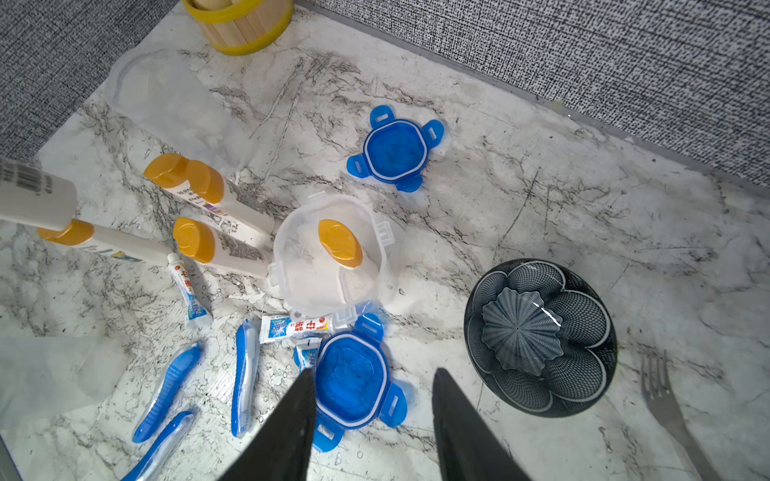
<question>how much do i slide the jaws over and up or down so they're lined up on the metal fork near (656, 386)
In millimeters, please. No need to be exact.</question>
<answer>right: 258 mm; down: 141 mm</answer>
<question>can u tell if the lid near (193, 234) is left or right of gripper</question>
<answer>left</answer>
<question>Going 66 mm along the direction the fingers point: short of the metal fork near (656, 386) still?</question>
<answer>yes</answer>
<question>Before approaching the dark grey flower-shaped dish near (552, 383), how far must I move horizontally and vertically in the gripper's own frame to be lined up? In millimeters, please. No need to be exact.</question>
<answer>right: 152 mm; down: 125 mm</answer>
